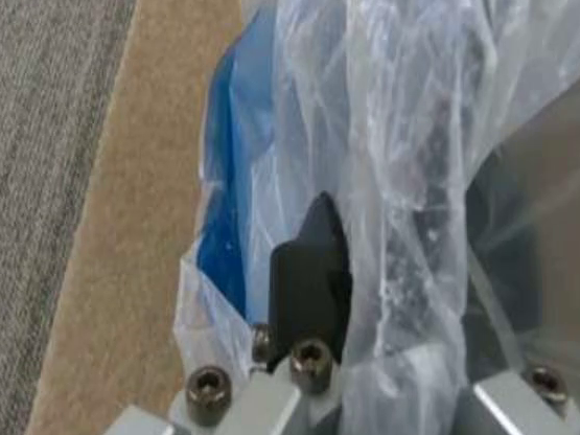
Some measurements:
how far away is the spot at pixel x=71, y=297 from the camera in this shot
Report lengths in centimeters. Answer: 40.2 cm
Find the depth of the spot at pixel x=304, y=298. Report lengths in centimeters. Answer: 11.6 cm
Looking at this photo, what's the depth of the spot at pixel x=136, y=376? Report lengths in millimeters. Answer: 381 mm
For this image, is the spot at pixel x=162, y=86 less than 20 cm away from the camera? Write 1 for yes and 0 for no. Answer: 0
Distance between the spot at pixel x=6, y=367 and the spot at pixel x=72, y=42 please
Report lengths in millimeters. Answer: 238 mm
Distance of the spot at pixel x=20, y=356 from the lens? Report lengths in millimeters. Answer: 392 mm
